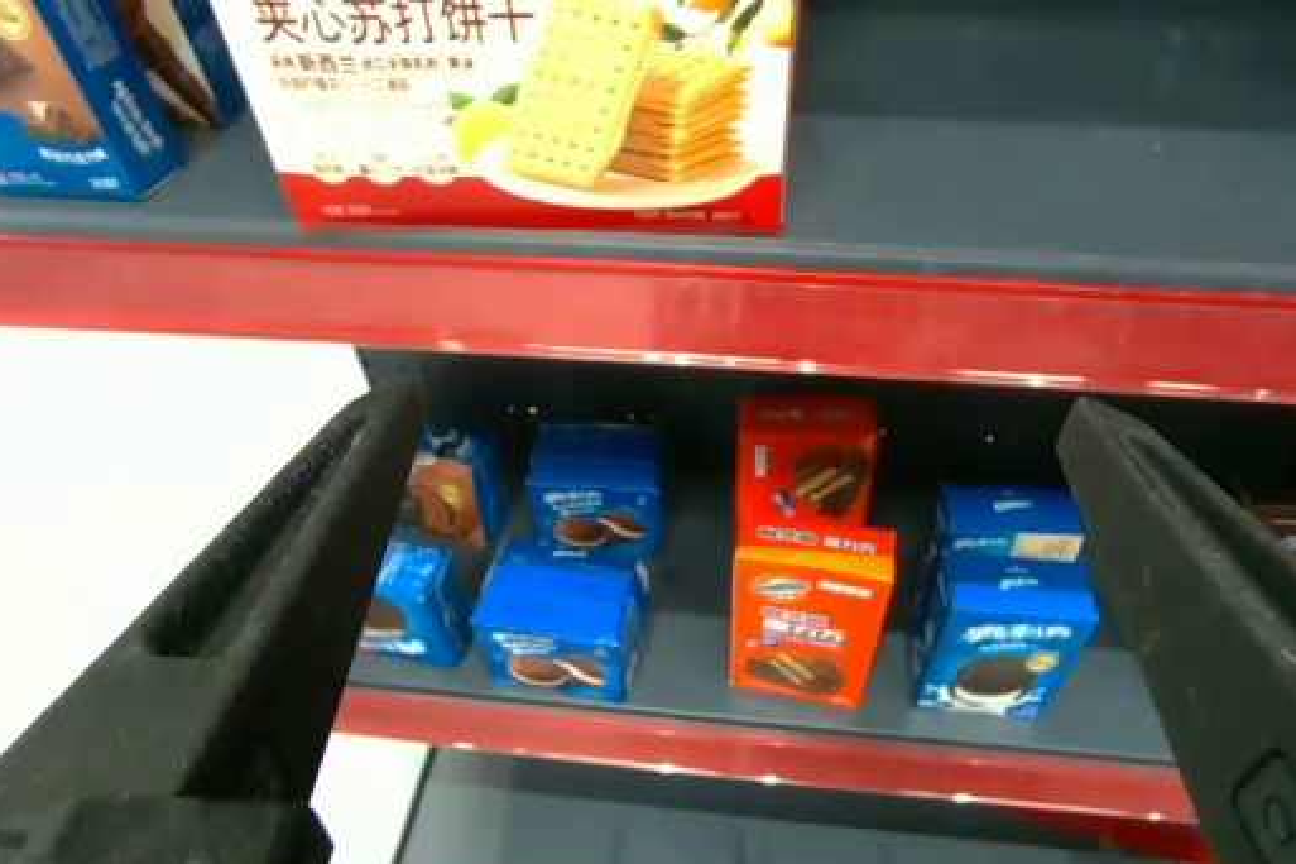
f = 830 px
I'd like to know the width of the orange box seen at [812, 572]. [inches] 4.5 in
Which of the wafer box seen at [582, 114] and the orange box seen at [812, 572] is at the greater distance from the camera? the orange box
